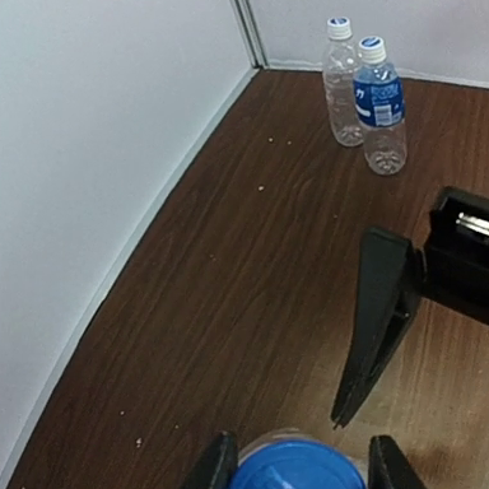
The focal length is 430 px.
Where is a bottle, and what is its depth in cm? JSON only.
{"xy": [378, 87], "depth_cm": 50.6}
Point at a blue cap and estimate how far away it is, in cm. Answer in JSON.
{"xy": [293, 481], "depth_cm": 7.6}
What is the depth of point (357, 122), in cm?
63.8
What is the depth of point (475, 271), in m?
0.165
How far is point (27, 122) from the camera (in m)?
0.466
